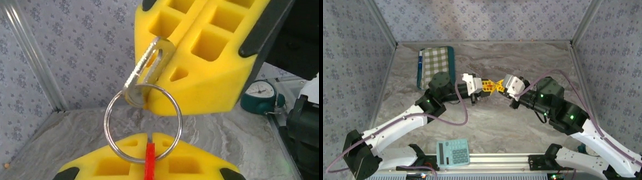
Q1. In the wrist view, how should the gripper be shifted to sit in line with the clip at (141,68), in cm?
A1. 0.3 centimeters to the left, 4.2 centimeters up

